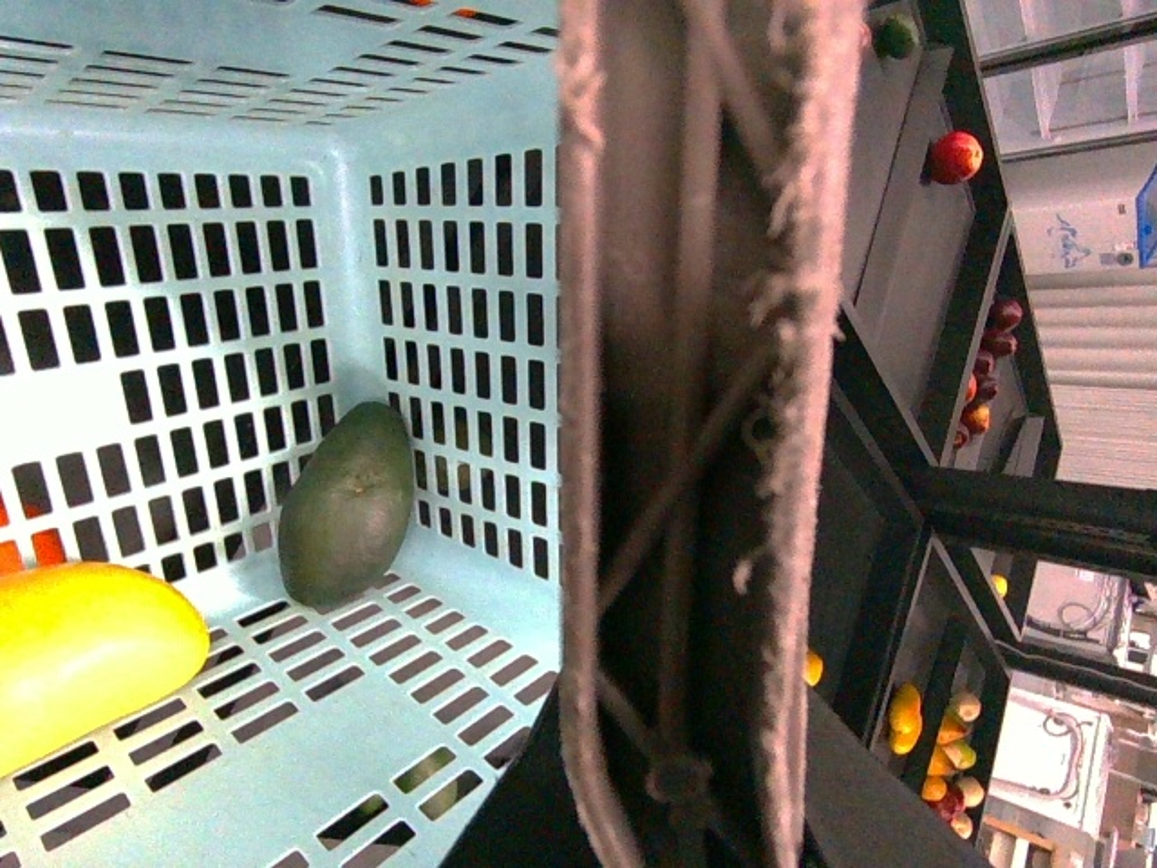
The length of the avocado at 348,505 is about 0.09 m.
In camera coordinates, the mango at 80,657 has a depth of 0.24 m.
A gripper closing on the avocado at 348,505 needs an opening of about 0.06 m.
